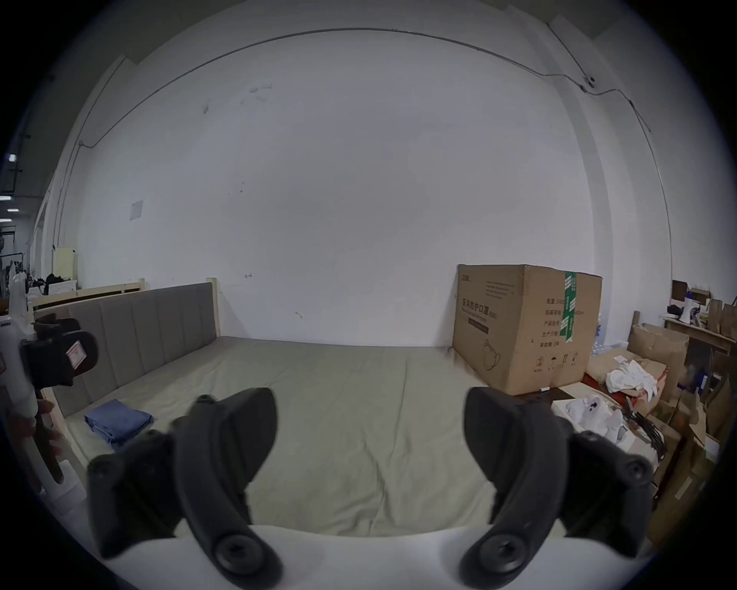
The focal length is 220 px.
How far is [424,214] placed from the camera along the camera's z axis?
3.838 ft

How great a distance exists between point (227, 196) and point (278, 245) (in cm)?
54.2

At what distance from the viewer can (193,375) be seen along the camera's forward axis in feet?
2.251

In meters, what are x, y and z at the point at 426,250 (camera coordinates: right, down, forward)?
(0.330, -0.255, 1.198)

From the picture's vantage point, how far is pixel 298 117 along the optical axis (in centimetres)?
108.2

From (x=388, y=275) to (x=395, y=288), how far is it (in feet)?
0.271

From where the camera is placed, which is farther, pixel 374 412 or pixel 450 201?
pixel 450 201

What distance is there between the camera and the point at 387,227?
118.1cm

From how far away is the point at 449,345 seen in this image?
1.266 m

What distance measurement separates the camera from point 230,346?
1065 millimetres

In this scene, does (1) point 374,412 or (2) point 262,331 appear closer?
(1) point 374,412

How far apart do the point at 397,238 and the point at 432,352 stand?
66.5cm

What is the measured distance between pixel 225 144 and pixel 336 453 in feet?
6.124

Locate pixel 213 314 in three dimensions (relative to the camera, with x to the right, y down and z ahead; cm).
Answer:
(-99.2, 11.9, 116.5)

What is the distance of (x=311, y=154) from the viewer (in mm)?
1120

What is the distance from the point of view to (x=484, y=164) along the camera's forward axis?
1117 millimetres

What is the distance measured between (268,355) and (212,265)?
0.751 metres

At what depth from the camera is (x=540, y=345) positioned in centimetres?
63.7

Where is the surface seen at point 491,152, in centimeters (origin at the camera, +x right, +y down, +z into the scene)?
(82.7, -95.7, 110.2)

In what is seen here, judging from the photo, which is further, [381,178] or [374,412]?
[381,178]

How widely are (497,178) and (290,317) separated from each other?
62.28 inches
